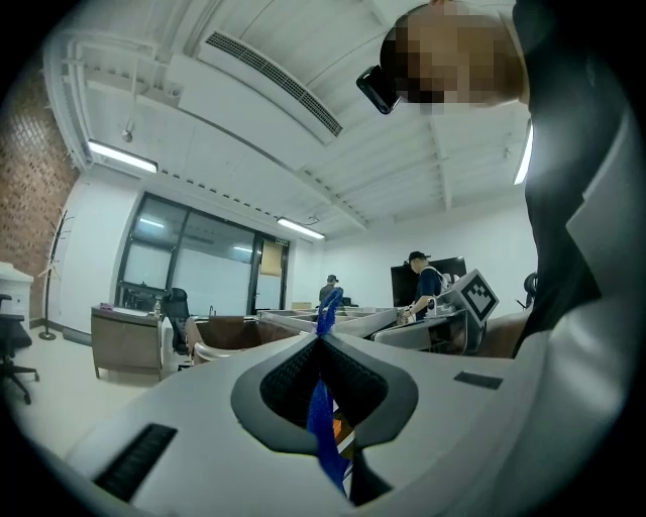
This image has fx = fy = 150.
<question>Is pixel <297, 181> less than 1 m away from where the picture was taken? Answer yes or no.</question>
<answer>No.</answer>
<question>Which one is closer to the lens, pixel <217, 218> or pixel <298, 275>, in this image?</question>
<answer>Of pixel <298, 275> and pixel <217, 218>, the one nearer the lens is pixel <217, 218>.</answer>
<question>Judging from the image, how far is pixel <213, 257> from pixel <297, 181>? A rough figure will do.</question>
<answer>Pixel <297, 181> lies at a distance from pixel <213, 257> of about 2.2 m.</answer>
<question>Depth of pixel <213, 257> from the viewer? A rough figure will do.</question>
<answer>In camera coordinates, pixel <213, 257> has a depth of 2.7 m.</answer>
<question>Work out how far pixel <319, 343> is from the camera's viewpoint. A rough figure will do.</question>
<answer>The distance from the camera to pixel <319, 343> is 0.1 m.</answer>
